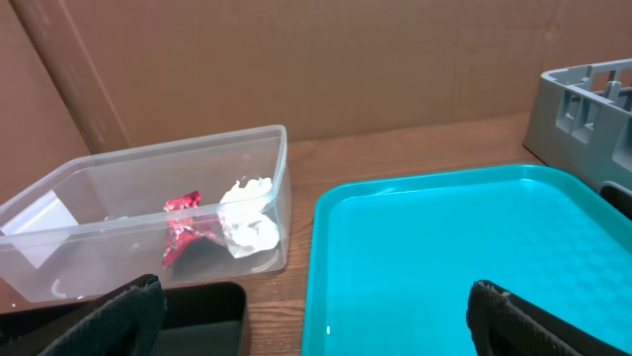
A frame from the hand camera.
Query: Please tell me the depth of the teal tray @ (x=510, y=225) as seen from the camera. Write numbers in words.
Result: thirteen inches
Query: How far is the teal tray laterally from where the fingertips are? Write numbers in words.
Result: eight inches to the right
